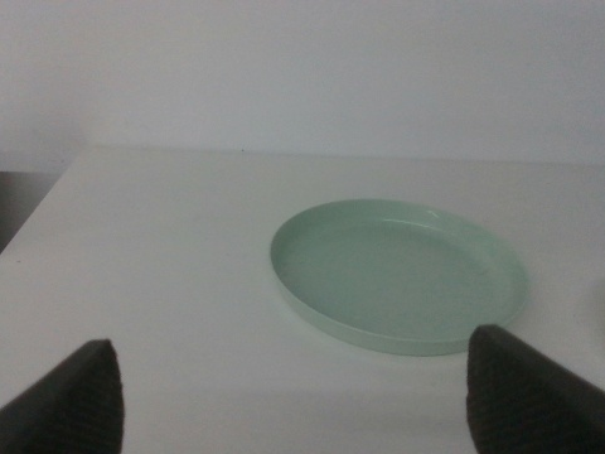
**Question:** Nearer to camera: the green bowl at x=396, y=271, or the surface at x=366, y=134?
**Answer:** The green bowl at x=396, y=271.

